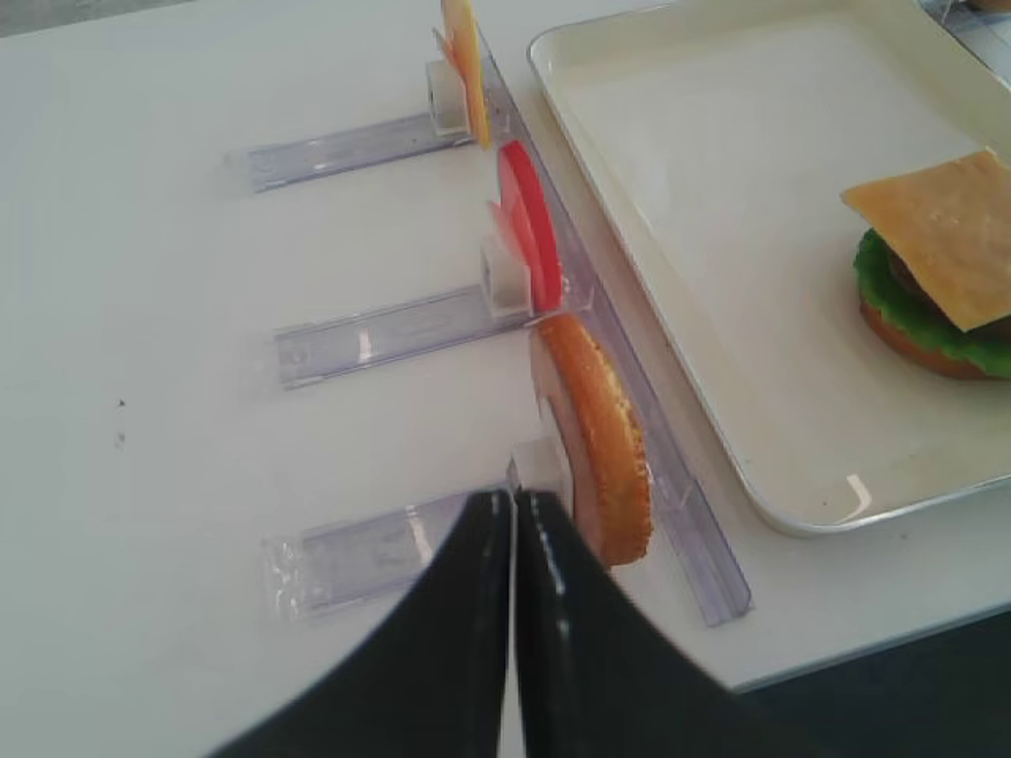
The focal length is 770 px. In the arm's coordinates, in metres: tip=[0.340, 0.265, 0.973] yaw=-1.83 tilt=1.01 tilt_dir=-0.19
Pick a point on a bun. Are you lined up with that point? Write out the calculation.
Bun: at (597, 436)
Where the gripper would land if lowered straight down: (565, 753)
Offset right in the picture ≈ 0.019 m
Offset up in the picture ≈ 0.082 m
Picture right, in the arm's axes = (cos(yaw), sin(yaw)) = (cos(-1.83), sin(-1.83)) = (-0.256, -0.967)
Picture up, in the arm's axes = (-sin(yaw), cos(yaw)) = (0.967, -0.256)
Move = offset right × picture right + offset up × picture up = 0.019 × (-0.256, -0.967) + 0.082 × (0.967, -0.256) = (0.074, -0.039) m
Target = tip + move = (0.340, 0.265) + (0.074, -0.039) = (0.414, 0.226) m
Length of the move = √(0.074² + (-0.039)²) = 0.084 m
Lined up (within 0.02 m)? 0.084 ≥ 0.02, so no
